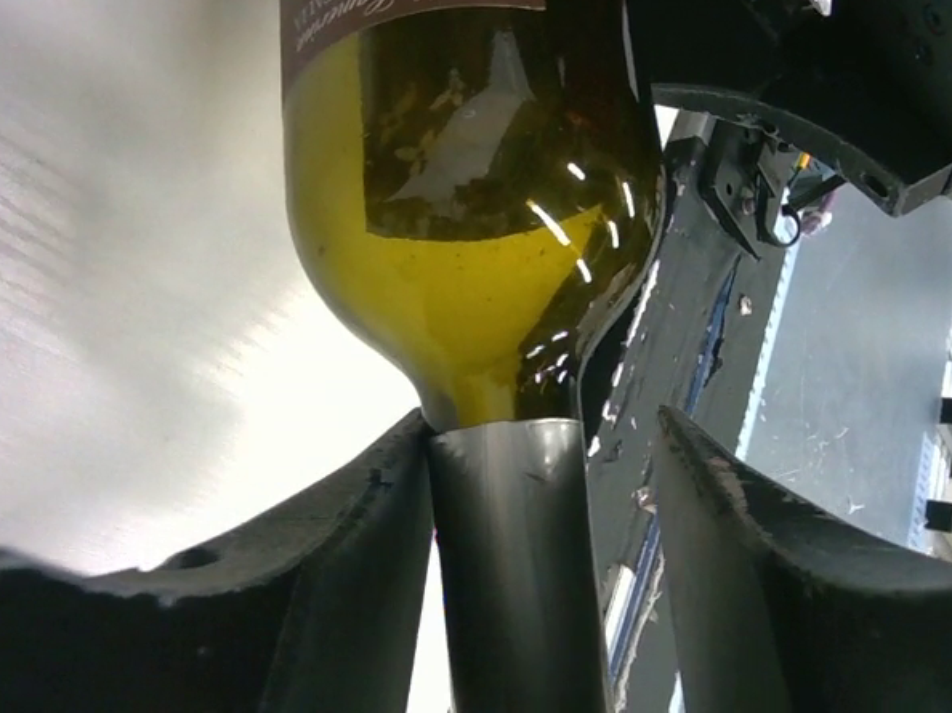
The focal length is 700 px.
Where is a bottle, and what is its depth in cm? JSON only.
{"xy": [475, 145], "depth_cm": 10.8}
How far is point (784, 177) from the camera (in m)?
0.410
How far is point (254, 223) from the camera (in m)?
0.186
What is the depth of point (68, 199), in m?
0.154
